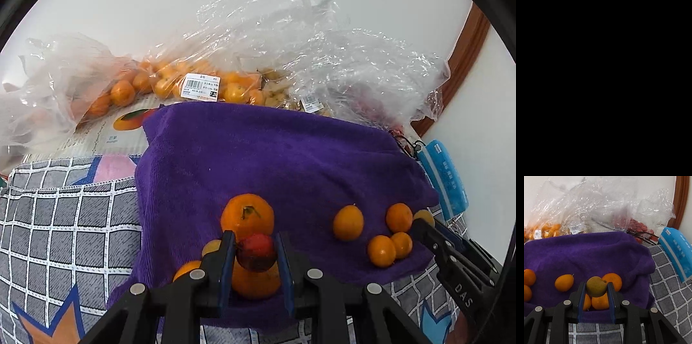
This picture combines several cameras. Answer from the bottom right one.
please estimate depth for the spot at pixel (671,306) 15.1cm.
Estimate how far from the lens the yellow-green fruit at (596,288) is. 11.0cm.
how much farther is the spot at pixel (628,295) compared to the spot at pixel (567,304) 9.9cm.
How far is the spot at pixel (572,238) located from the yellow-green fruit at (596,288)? 19.3cm.
